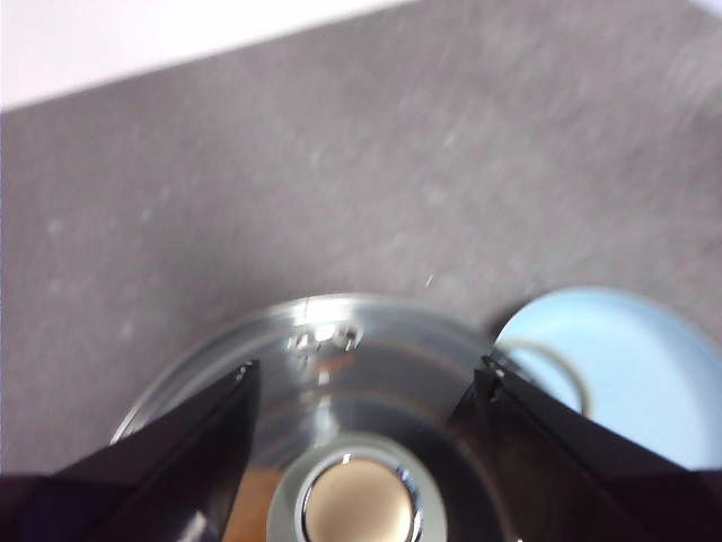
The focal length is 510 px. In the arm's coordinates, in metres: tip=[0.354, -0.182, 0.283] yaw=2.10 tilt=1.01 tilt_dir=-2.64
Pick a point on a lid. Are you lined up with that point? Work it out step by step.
Lid: at (340, 360)
Spot straight below the gripper: (363, 467)
Offset right in the image ≈ -0.013 m
Offset up in the image ≈ 0.084 m
Image right, in the arm's axes = (cos(yaw), sin(yaw)) = (cos(2.10), sin(2.10)) = (-0.505, 0.863)
Image up, in the arm's axes = (-sin(yaw), cos(yaw)) = (-0.863, -0.505)
Move = offset right × image right + offset up × image up = -0.013 × (-0.505, 0.863) + 0.084 × (-0.863, -0.505) = (-0.066, -0.054) m
New position = tip + move = (0.354, -0.182) + (-0.066, -0.054) = (0.288, -0.236) m
Length of the move = √((-0.066)² + (-0.054)²) = 0.085 m
Lined up (within 0.02 m)? 0.085 ≥ 0.02, so no
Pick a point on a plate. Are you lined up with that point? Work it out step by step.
Plate: at (633, 373)
Spot straight below the gripper: (363, 467)
Offset right in the image ≈ 0.226 m
Offset up in the image ≈ 0.132 m
Image right, in the arm's axes = (cos(yaw), sin(yaw)) = (cos(2.10), sin(2.10)) = (-0.505, 0.863)
Image up, in the arm's axes = (-sin(yaw), cos(yaw)) = (-0.863, -0.505)
Move = offset right × image right + offset up × image up = 0.226 × (-0.505, 0.863) + 0.132 × (-0.863, -0.505) = (-0.228, 0.128) m
New position = tip + move = (0.354, -0.182) + (-0.228, 0.128) = (0.126, -0.054) m
Length of the move = √((-0.228)² + 0.128²) = 0.261 m
Lined up (within 0.02 m)? 0.261 ≥ 0.02, so no
